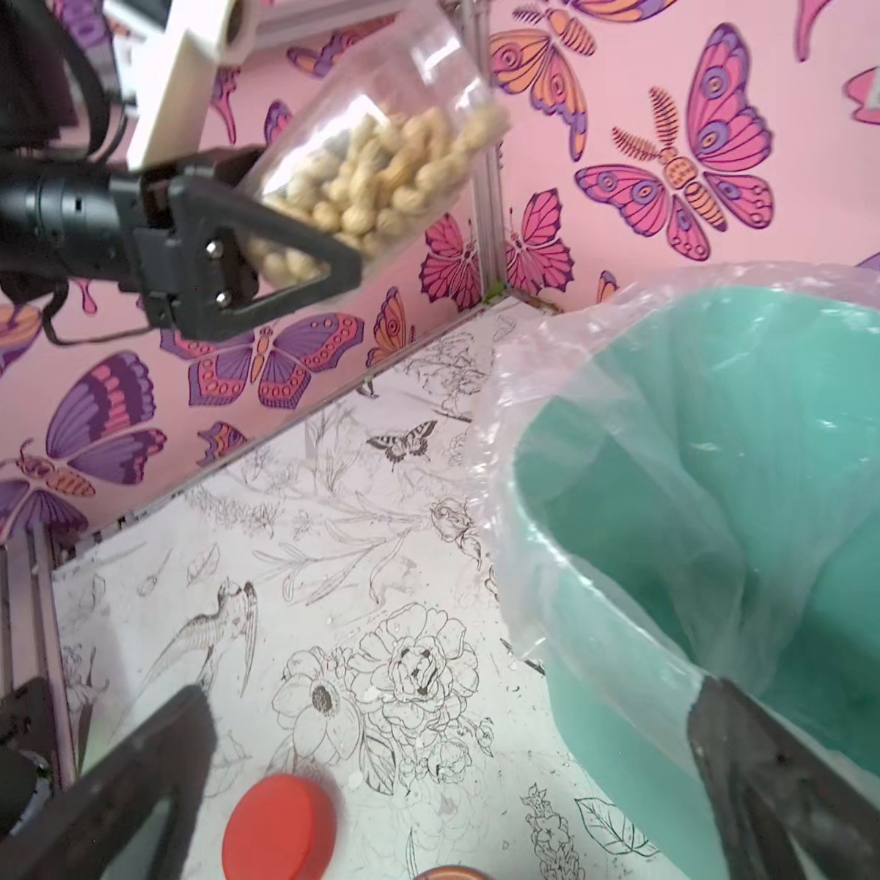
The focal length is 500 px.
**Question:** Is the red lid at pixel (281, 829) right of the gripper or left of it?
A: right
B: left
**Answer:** B

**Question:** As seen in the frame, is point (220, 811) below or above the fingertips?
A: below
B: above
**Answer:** A

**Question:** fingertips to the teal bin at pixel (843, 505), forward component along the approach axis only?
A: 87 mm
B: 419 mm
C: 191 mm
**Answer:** C

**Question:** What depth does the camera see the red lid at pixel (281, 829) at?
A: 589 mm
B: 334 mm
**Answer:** B

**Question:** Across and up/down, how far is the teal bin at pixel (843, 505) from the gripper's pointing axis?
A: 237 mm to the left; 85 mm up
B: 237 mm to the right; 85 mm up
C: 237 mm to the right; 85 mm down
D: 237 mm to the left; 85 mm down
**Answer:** C

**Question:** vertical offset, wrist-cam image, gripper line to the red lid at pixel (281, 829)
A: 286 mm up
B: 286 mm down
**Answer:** B

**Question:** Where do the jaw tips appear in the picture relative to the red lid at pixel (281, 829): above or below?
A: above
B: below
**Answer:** A

